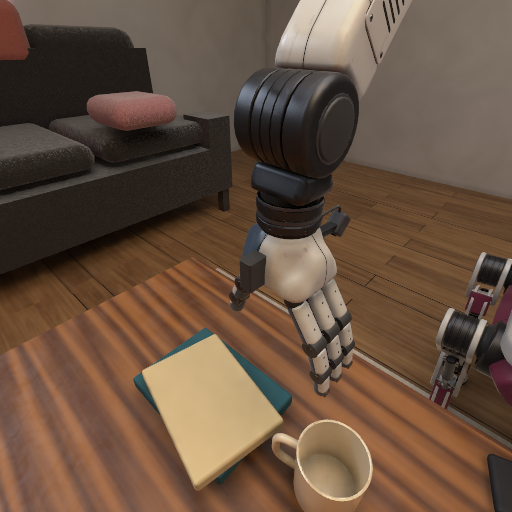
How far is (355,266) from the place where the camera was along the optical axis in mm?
1751

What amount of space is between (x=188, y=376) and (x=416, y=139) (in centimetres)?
304.9

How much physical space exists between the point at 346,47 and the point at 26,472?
63.4 cm

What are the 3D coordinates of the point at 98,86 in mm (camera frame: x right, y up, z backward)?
(-1091, 1174, -2161)

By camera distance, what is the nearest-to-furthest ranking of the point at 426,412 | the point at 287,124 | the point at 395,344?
the point at 287,124
the point at 426,412
the point at 395,344

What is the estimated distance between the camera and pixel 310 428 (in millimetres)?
410

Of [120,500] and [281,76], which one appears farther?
[120,500]

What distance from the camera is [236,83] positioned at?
3352mm

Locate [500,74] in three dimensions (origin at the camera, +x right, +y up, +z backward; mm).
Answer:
(1775, 1317, -2264)

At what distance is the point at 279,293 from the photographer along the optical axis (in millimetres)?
280

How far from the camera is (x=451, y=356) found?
30.60 inches

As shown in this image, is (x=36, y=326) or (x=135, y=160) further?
(x=135, y=160)

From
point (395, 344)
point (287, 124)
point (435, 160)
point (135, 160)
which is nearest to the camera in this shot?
point (287, 124)

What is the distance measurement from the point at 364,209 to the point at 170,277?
191.1cm

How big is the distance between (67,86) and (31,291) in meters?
1.365

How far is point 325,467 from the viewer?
44.4cm

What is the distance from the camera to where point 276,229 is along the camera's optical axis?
0.855 feet

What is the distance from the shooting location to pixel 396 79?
2.724 m

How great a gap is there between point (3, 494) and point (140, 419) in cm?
18.5

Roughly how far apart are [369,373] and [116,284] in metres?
1.401

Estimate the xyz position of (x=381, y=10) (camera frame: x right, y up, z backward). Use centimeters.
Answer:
(8.4, 16.4, -20.8)

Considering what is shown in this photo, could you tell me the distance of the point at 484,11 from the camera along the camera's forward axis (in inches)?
86.17
